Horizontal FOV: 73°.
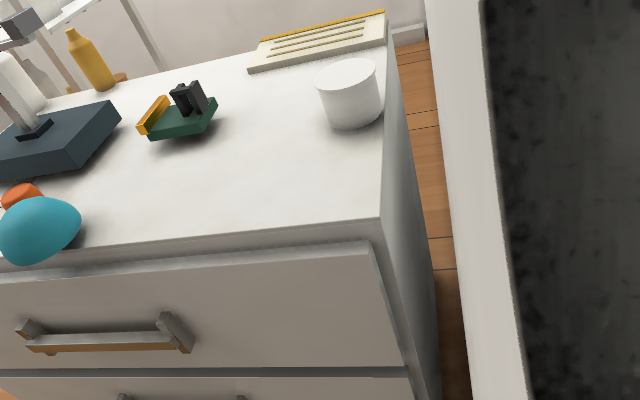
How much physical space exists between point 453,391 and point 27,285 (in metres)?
0.99

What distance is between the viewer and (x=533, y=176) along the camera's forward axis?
0.875 ft

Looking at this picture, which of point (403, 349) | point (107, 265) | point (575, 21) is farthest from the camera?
point (403, 349)

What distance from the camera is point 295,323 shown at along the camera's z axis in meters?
0.61

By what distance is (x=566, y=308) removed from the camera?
224 millimetres

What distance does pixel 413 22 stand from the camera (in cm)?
274.2

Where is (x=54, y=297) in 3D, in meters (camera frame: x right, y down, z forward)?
(-0.400, 0.147, 0.648)

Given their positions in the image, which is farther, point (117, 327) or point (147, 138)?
point (147, 138)

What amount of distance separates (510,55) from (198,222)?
1.346 ft

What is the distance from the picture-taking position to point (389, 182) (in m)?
0.58

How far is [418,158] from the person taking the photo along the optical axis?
6.129 ft

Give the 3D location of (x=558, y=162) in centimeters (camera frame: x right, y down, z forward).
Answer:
(11.3, -1.8, 20.5)

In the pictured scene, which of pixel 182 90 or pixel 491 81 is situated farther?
pixel 182 90

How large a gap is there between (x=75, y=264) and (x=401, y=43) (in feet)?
8.34

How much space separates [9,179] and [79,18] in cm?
279.6

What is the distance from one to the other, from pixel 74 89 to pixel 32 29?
2.037ft

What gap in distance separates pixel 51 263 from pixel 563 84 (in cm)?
67.8

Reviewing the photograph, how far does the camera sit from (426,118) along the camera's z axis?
2.08 m

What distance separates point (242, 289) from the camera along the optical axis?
1.856 ft

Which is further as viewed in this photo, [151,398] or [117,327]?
[151,398]

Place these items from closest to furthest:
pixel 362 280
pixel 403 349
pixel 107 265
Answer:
pixel 362 280 → pixel 107 265 → pixel 403 349

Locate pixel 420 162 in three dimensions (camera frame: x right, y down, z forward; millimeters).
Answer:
(431, -161, 1844)

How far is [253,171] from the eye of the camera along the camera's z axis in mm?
610
